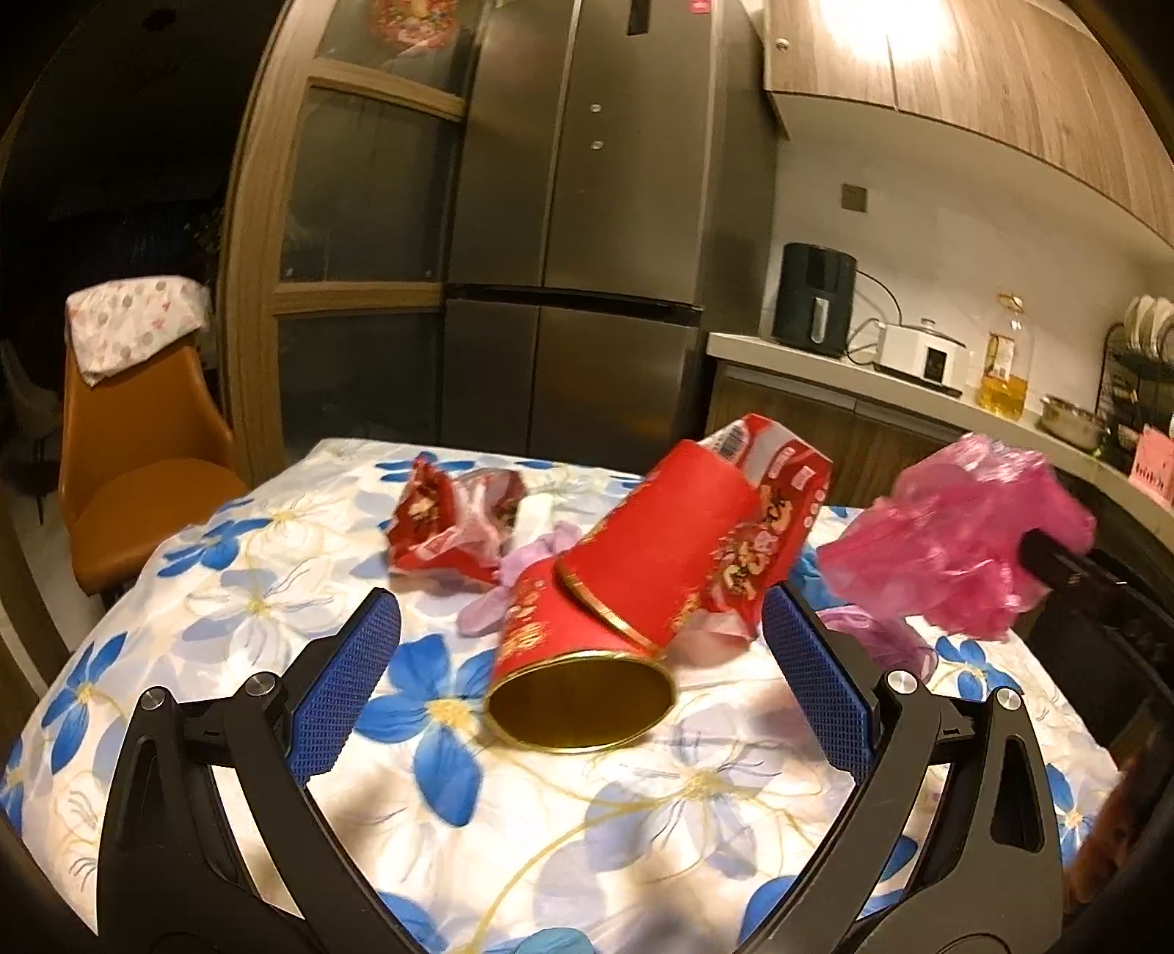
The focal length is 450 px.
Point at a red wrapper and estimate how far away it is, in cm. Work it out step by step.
Position in the image: (450, 521)
Endpoints: (447, 568), (463, 475)
Size in the image = √((463 − 447)² + (568 − 475)²) = 94 px
True size ≈ 5.8 cm
Distance from the camera = focal length × true size / size in the image = 450 × 5.8 / 94 = 27.8 cm
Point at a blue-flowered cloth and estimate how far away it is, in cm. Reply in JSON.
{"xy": [666, 842], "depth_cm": 12.9}
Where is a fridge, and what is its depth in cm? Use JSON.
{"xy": [613, 210], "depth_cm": 81.9}
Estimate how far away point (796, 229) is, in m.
1.189
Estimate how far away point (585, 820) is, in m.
0.137
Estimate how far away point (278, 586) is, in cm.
22.6
